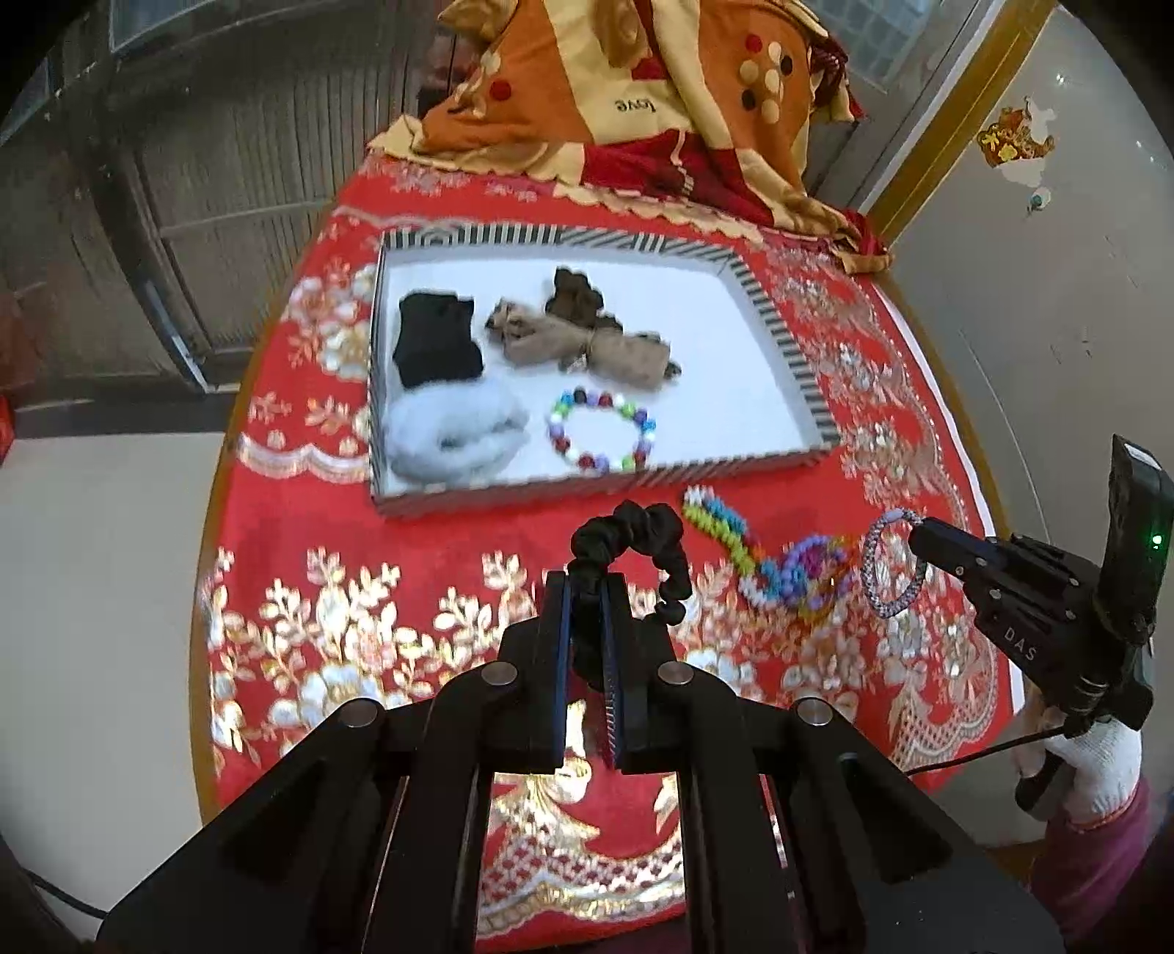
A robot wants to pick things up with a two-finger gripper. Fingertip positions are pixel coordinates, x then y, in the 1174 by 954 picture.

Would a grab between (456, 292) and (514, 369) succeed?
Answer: No

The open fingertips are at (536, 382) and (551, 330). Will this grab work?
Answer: Yes

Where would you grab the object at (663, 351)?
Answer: [[495, 301], [557, 382]]

